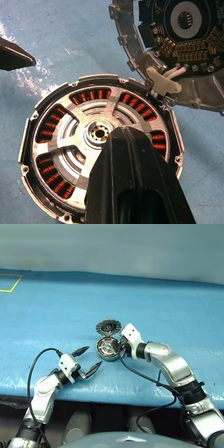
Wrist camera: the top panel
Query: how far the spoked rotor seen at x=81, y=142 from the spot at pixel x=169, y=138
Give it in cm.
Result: 5.2 cm
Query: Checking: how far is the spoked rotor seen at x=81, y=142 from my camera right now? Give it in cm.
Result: 11.2 cm
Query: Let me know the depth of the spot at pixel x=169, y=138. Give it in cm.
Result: 10.8 cm
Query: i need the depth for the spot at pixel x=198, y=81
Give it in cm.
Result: 9.4 cm
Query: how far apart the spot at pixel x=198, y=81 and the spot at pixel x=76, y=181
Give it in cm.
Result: 8.5 cm
